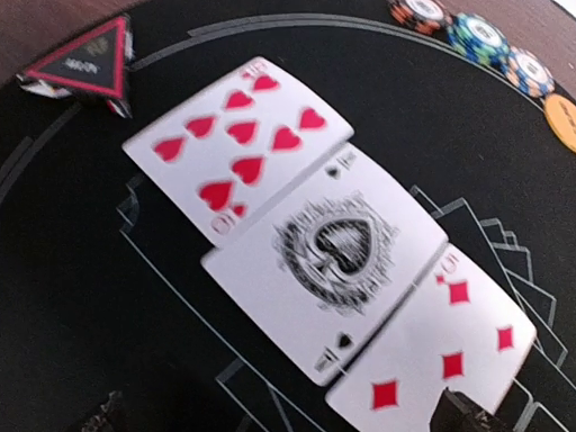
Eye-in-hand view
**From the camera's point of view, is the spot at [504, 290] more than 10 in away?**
no

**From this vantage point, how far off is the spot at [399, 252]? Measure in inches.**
5.9 in

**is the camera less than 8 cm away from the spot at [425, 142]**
no

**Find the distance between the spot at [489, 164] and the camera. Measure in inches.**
7.1 in

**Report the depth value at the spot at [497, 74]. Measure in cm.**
21.7 cm

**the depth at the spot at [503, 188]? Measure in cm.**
17.5 cm

